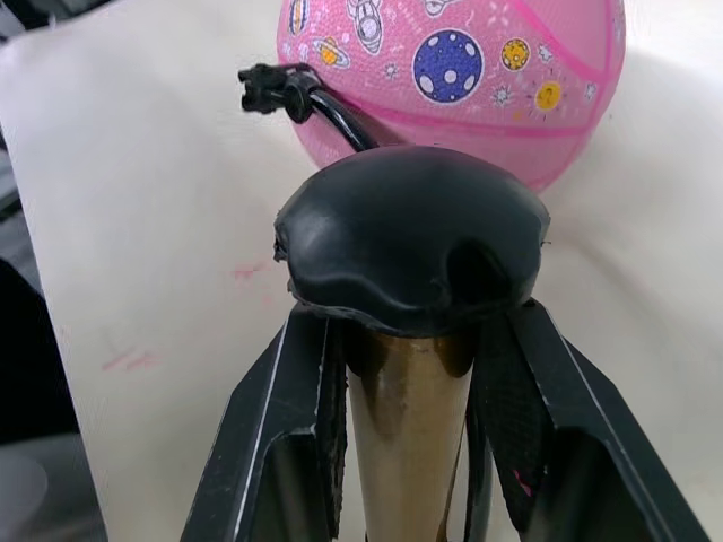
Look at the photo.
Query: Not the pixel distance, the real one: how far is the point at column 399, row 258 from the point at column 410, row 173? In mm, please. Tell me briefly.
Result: I get 17 millimetres.
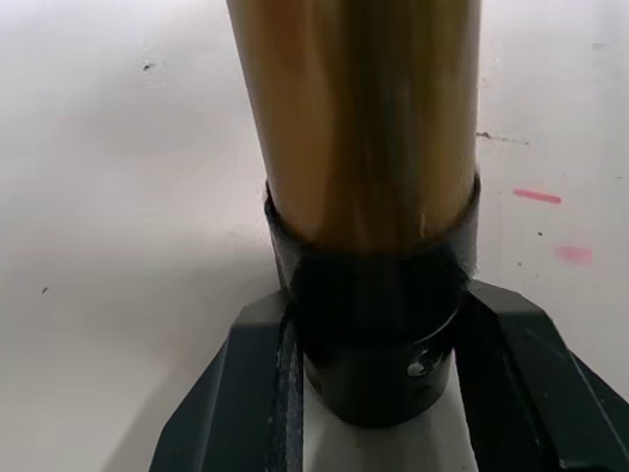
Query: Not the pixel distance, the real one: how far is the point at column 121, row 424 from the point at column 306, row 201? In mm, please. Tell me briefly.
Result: I get 59 millimetres.
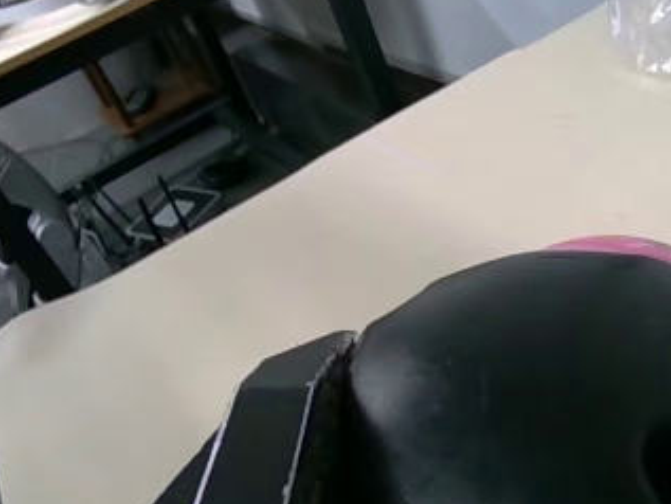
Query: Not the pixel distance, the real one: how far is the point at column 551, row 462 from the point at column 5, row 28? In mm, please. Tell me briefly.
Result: I get 1591 millimetres.
